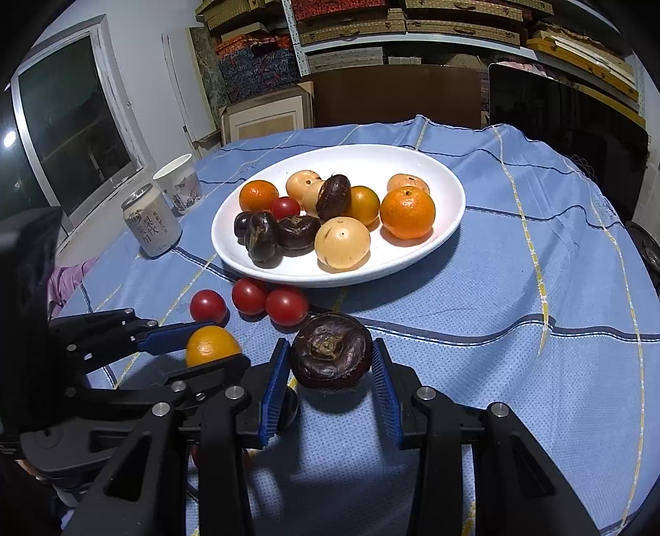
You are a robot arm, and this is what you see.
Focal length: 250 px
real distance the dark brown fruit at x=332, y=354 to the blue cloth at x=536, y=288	15.1 cm
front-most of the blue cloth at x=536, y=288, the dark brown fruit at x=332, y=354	the dark brown fruit
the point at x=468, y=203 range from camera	24.6 cm
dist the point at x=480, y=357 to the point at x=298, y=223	17.3 cm
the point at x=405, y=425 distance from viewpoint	6.5 cm
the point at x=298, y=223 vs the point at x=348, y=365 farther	the point at x=298, y=223
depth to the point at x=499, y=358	11.7 cm
